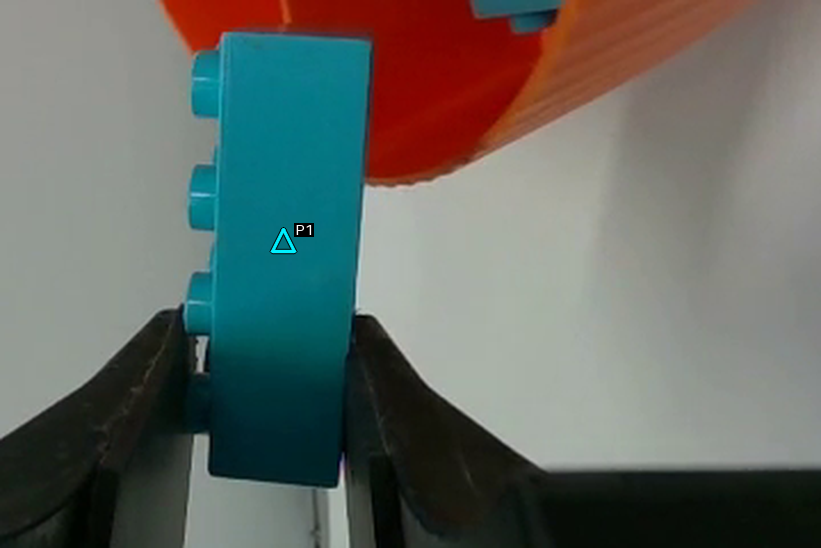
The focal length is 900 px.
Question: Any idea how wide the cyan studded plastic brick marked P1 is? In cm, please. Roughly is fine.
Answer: ~2 cm

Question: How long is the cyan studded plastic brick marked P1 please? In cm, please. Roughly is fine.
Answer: ~6 cm

